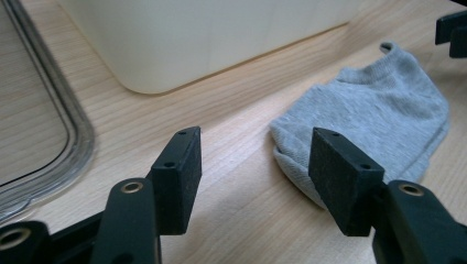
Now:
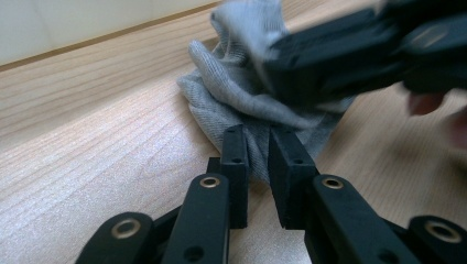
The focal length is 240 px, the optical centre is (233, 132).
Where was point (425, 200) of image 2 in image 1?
out of view
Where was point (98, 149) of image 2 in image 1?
[246, 139]
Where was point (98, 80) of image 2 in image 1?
[234, 96]
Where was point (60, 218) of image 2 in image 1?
[234, 180]
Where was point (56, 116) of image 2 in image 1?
[215, 118]
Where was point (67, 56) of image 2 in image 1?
[211, 80]
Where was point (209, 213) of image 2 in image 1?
on the gripper
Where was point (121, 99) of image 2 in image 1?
[252, 108]
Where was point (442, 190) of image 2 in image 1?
out of view
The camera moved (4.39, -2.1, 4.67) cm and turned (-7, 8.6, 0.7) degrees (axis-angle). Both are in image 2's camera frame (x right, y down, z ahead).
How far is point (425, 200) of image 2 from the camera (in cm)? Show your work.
Match in image 1: out of view, so can't triangulate
Estimated depth ~ 13.3 cm
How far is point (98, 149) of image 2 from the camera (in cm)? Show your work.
Match in image 1: (246, 139)
Lens distortion: small
Without the rotation = (246, 139) rotated by (7, -8.6, -0.7) degrees = (210, 110)
Parallax in x = 210 - 98 = 112 px
Pixels from centre = 210 - 233 = -23 px
Depth = (focal length * move right - pixels from centre * move ahead) / parallax = (240 * 4.39 - (-23) * 4.67) / 112 = (1053.6 - (-107.41)) / 112 = 1161.01 / 112 = 10.4 cm
